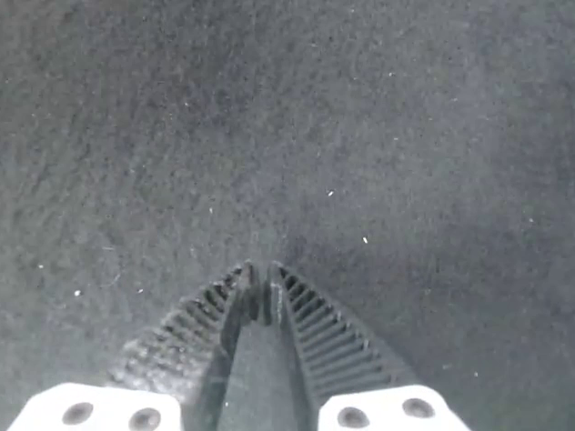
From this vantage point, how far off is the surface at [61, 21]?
roughly 0.146 meters

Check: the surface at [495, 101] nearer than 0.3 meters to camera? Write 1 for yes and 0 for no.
1

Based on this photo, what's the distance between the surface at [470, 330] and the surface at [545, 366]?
roughly 0.026 meters

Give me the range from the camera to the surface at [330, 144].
roughly 0.137 meters

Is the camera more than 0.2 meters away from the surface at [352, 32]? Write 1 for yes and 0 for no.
0

